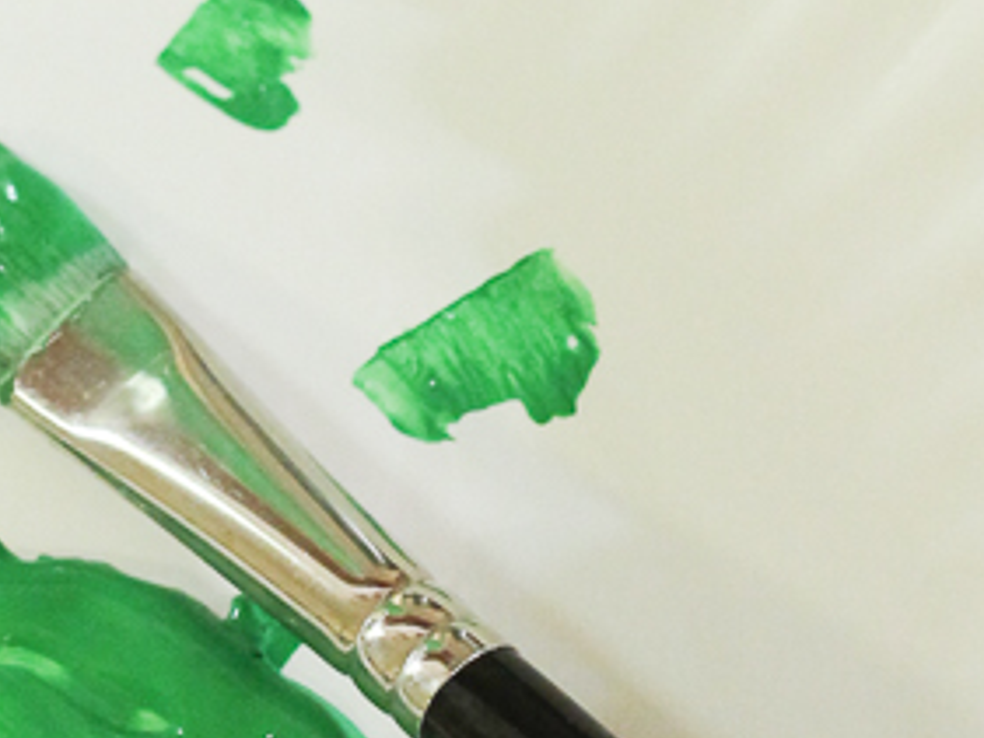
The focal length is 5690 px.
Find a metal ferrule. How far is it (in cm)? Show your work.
Location: (243, 498)
Endpoints: (57, 330), (446, 676)
Size in pixels = sqrt((446 - 57)^2 + (676 - 330)^2) = 521 px
Actual size ≈ 3.2 cm
Distance = focal length * actual size / size in pixels = 5690 * 3.2 / 521 = 34.9 cm
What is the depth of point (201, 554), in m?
0.349
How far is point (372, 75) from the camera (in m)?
0.360
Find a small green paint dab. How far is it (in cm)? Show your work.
Location: (488, 351)
Endpoints: (369, 403), (593, 309)
Size in pixels = sqrt((593 - 369)^2 + (403 - 309)^2) = 243 px
Actual size ≈ 1.5 cm
Distance = focal length * actual size / size in pixels = 5690 * 1.5 / 243 = 35.1 cm
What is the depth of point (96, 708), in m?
0.345
